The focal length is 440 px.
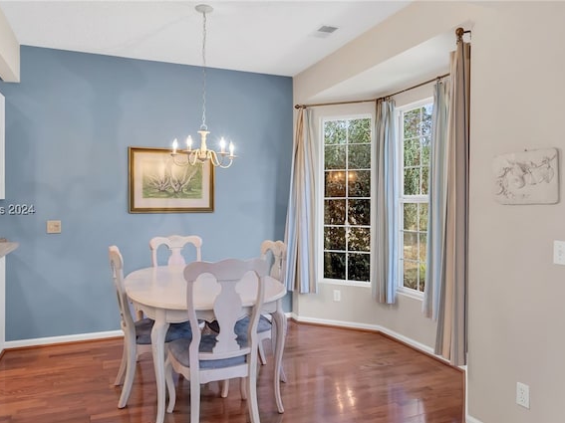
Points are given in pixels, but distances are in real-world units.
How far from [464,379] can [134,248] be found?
316cm

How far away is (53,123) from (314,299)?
3191 mm

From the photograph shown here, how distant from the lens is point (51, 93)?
13.3 ft

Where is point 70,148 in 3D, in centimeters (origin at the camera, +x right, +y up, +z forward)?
(-201, 60, 413)

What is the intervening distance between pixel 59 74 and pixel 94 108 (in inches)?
16.7

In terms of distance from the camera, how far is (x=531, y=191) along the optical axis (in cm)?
225

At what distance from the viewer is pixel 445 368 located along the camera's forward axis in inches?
141

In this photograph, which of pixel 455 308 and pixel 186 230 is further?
pixel 186 230

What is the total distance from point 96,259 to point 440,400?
3.24 m

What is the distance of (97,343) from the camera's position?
414cm

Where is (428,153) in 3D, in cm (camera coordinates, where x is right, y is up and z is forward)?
(131, 52, 396)

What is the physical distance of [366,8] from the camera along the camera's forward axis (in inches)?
127

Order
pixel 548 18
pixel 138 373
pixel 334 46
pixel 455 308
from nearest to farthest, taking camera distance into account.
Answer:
pixel 548 18
pixel 455 308
pixel 138 373
pixel 334 46

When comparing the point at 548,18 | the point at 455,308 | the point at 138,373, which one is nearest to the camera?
the point at 548,18

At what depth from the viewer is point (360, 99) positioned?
4631mm

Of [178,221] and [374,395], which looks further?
[178,221]

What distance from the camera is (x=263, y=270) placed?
8.23 ft

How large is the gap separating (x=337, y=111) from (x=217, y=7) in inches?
77.1

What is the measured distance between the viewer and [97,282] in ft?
13.9

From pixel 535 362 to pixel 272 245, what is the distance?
6.15 feet

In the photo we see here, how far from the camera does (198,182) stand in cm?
464

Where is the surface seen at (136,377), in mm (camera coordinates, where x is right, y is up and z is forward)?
(-1118, -1269, 3326)

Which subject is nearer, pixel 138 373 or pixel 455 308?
pixel 455 308
